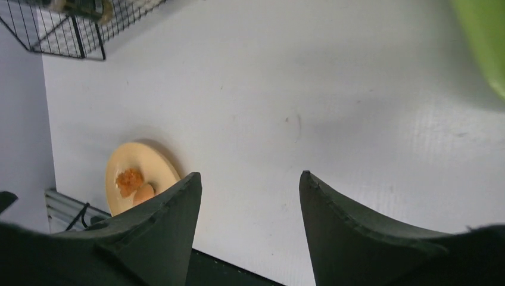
Given the lime-green plastic-looking tray seen at [481, 13] and the plate seen at [134, 155], the closer one to the gripper is the lime-green plastic-looking tray.
